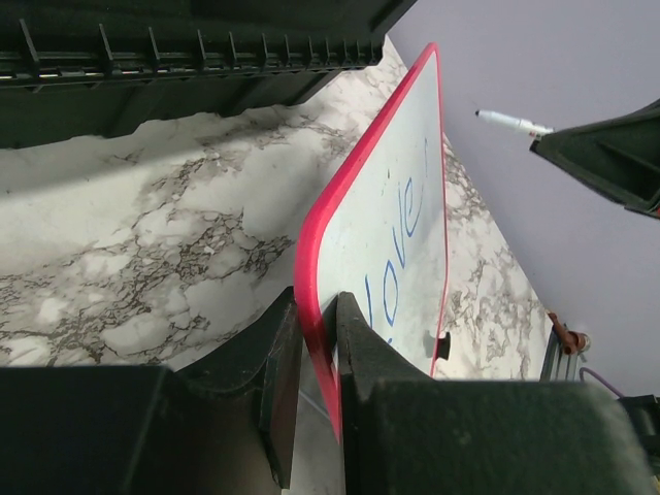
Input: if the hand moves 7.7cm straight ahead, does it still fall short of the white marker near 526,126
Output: Yes.
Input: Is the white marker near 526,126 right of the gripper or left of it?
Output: Right.
